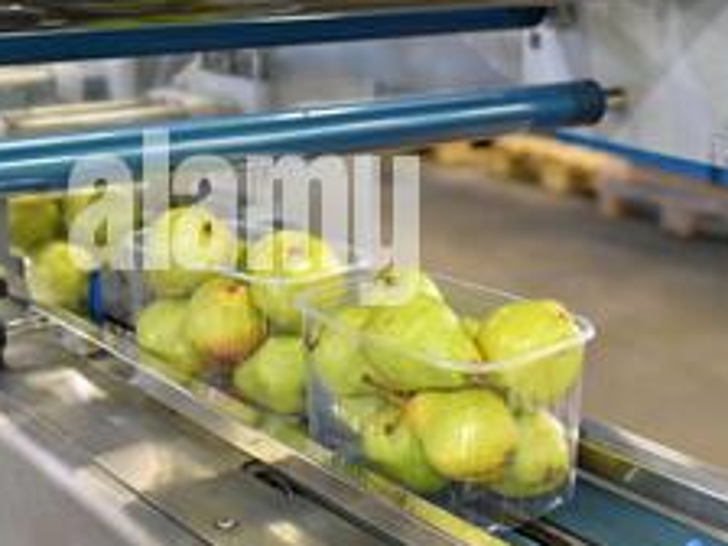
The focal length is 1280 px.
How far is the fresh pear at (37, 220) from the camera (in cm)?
125.4
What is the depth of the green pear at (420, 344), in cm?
81.6
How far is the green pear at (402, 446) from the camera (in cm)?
84.1
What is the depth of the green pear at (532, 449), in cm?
83.1
